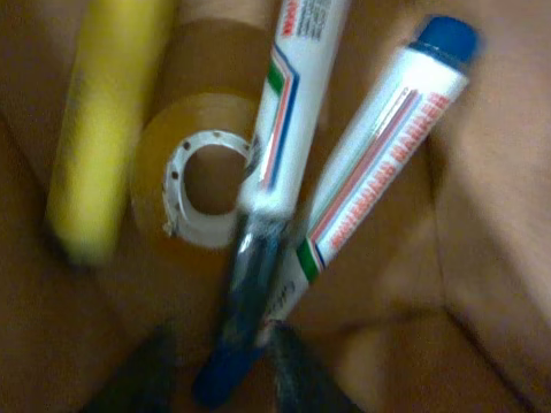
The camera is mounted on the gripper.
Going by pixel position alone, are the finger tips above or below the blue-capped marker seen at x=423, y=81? below
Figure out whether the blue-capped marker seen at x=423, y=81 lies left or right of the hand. right
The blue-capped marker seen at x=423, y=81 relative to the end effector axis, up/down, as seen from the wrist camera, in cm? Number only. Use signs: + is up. 6.2
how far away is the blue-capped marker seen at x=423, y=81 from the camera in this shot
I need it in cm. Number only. 8.3
